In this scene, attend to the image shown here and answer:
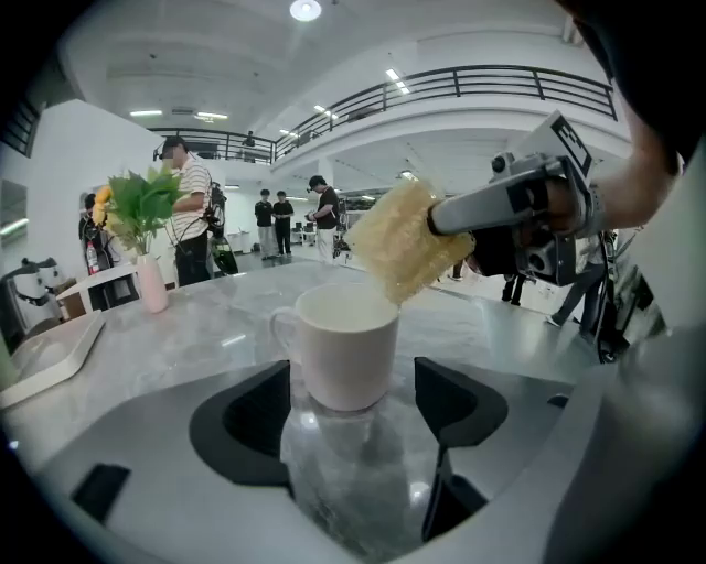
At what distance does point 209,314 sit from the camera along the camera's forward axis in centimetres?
24.9

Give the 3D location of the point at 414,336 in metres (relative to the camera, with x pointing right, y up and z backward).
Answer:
(0.088, -0.083, -0.230)

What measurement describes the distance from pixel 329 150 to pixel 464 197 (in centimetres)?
392.2

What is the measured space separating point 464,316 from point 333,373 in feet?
0.923

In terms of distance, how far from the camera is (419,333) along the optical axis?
23.8 centimetres

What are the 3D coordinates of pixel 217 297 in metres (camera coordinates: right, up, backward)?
(-0.308, -0.041, -0.314)

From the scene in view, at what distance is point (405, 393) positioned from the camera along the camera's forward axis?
141 mm

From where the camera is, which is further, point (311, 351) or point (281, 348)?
point (281, 348)

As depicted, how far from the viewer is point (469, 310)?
0.305m

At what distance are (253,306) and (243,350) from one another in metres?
0.127

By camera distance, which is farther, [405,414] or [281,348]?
[281,348]

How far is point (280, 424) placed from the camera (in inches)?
2.51

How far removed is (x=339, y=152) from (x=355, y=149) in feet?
1.197

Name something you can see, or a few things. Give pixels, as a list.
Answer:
- dark railing [485, 78]
- walls [66, 155]

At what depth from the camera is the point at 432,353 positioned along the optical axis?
0.195 metres

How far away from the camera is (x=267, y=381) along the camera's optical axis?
0.062 m

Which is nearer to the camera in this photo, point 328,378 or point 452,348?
point 328,378

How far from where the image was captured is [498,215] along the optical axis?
0.284 feet
